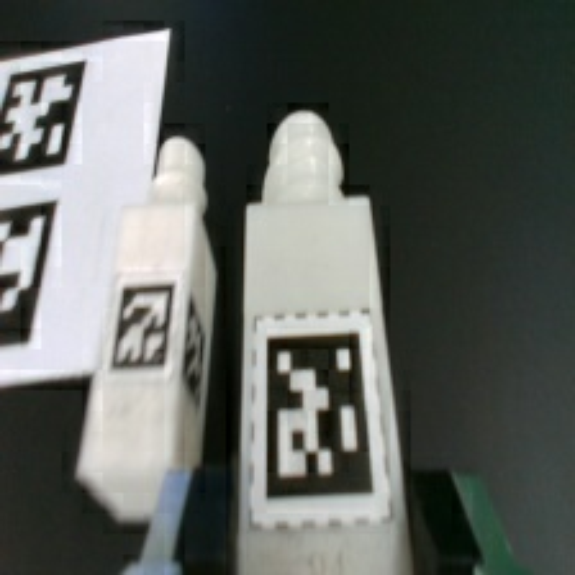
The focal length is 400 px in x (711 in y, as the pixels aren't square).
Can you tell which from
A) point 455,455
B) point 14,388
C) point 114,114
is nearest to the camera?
point 455,455

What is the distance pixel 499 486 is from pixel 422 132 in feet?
0.322

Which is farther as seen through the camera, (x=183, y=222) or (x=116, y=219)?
(x=116, y=219)

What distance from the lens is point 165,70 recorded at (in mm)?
229

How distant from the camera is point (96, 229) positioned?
195 millimetres

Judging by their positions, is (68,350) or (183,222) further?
(68,350)

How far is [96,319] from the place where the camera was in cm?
17.9

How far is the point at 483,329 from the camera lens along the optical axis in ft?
0.530

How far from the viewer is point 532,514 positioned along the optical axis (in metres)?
0.139

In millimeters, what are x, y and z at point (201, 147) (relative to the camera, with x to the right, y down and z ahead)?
(-46, -39, 207)

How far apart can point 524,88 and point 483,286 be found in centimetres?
7.3

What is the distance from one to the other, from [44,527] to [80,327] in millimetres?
48

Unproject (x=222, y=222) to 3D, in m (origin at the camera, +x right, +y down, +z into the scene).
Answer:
(-0.033, -0.016, 0.190)

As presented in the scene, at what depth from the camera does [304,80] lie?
216 millimetres

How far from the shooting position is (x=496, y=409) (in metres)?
0.151

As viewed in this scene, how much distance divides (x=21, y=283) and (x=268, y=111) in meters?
0.126

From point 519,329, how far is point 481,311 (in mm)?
14

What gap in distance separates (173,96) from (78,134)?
0.169 feet

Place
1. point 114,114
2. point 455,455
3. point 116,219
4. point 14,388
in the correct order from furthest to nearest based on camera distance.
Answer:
point 114,114 → point 116,219 → point 14,388 → point 455,455

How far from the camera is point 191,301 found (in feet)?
0.484

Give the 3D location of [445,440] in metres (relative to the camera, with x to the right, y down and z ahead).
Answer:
(0.057, 0.033, 0.149)

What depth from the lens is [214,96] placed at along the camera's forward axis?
0.219 meters

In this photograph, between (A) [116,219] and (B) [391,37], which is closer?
(A) [116,219]
